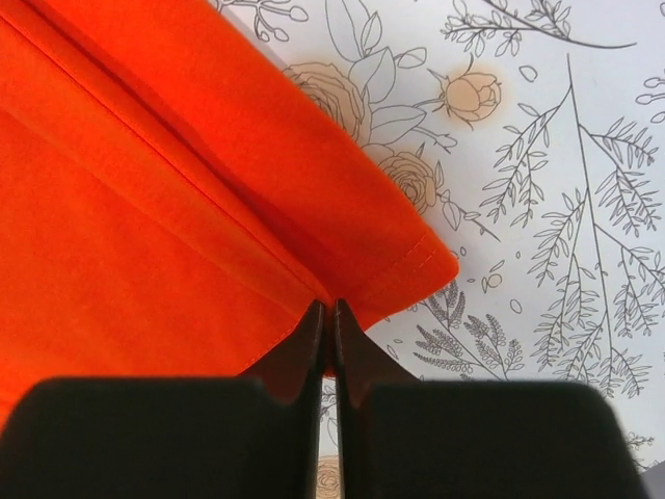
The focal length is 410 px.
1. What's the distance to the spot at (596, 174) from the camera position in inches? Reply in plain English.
About 6.0 in.
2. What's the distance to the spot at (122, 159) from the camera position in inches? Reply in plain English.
About 5.4 in.
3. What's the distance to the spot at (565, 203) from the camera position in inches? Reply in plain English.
About 6.1 in.
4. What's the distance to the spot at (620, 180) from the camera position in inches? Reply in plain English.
About 6.0 in.
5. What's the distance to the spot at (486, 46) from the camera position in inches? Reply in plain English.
About 5.3 in.
